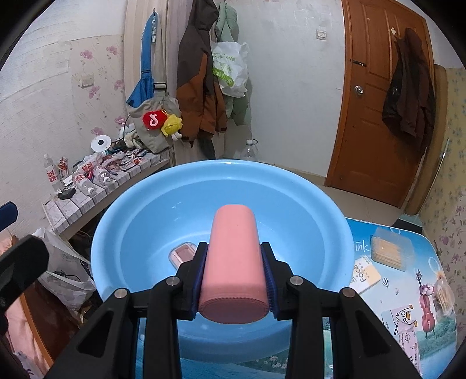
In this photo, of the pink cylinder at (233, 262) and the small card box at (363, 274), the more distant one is the small card box.
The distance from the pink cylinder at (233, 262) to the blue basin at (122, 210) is 16.0 cm.
